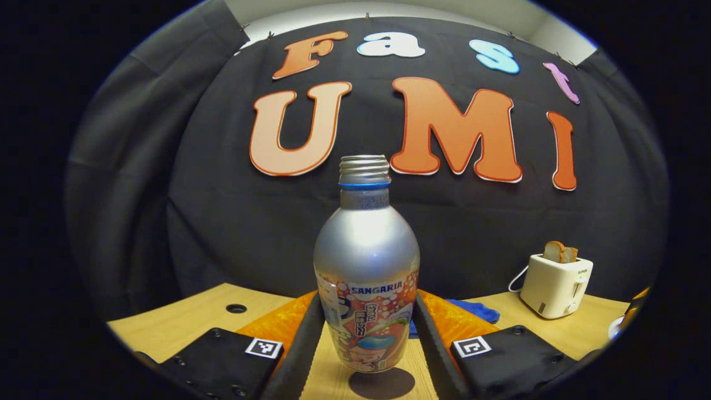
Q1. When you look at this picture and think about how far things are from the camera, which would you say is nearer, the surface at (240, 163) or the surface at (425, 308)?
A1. the surface at (425, 308)

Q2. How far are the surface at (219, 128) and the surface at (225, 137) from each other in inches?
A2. 2.4 inches

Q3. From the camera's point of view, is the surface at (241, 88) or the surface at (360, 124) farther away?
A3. the surface at (241, 88)

